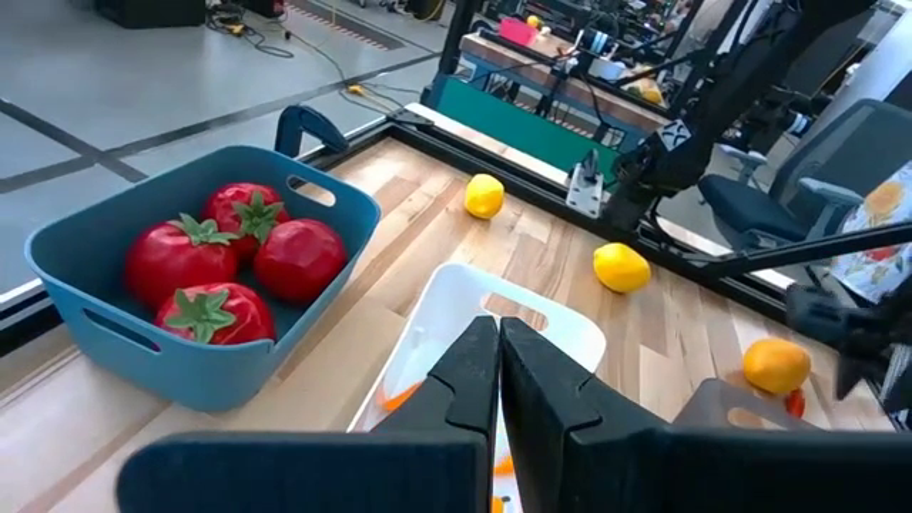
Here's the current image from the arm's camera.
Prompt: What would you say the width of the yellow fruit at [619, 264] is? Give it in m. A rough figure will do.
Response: ~0.06 m

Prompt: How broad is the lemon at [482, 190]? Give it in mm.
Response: ~48 mm

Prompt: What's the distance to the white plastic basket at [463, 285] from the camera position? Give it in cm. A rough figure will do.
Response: ~36 cm

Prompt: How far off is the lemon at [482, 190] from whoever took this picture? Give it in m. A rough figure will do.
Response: ~0.57 m

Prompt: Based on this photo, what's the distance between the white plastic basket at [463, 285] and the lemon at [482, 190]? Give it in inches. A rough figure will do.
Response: ~9 in

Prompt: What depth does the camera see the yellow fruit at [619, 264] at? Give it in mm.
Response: ~543 mm

